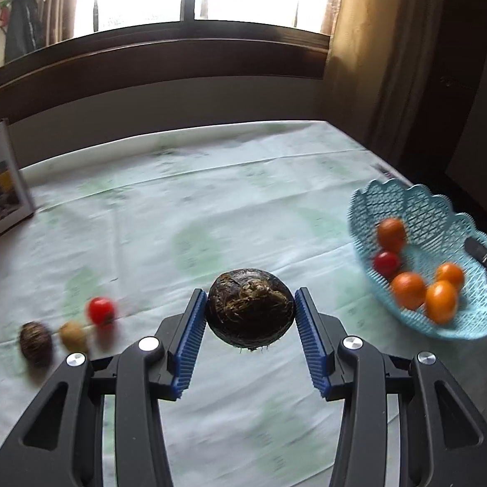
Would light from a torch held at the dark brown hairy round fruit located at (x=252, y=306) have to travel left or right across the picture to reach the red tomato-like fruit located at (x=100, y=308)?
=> left
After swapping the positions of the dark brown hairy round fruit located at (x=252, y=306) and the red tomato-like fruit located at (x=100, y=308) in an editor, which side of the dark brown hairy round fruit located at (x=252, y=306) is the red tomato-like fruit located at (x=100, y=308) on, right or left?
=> right
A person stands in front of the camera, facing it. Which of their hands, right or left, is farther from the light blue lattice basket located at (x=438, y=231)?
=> right
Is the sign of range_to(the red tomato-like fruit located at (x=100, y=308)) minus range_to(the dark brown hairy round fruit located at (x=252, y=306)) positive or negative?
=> positive
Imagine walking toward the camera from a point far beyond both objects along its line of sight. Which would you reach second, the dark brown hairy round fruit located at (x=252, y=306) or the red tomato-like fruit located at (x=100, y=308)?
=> the dark brown hairy round fruit
